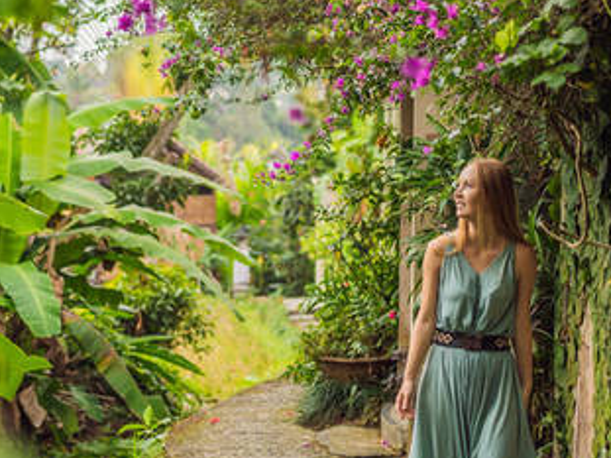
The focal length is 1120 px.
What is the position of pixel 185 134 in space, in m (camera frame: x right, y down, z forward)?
(-2.40, -1.88, 22.76)

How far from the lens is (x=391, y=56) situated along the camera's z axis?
580 cm

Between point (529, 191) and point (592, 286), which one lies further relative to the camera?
point (529, 191)

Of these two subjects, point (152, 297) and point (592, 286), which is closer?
point (592, 286)

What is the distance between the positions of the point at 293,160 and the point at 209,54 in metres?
0.90

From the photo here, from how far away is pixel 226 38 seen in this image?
7.53m

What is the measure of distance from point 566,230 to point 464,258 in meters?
0.60

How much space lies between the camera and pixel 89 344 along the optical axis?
7.44 m

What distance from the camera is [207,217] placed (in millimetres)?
17482

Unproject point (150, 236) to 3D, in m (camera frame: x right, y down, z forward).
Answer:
(-1.07, 0.06, 7.79)

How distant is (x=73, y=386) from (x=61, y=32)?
3.75 meters

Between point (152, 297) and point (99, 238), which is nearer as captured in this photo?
point (99, 238)

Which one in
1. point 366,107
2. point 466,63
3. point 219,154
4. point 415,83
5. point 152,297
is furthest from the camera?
point 219,154

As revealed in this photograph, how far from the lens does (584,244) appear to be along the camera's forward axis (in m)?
4.41

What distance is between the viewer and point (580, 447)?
4.57 meters

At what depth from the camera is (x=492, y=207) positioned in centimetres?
430

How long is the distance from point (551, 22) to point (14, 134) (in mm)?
4232

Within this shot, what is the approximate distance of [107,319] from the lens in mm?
8864

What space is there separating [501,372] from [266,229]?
1394cm

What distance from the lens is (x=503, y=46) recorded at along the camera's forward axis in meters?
3.56

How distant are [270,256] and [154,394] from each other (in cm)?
864

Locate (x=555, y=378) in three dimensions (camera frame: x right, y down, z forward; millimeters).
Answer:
(1129, 675, 5011)

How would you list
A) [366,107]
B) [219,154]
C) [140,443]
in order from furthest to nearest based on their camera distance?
[219,154] → [140,443] → [366,107]
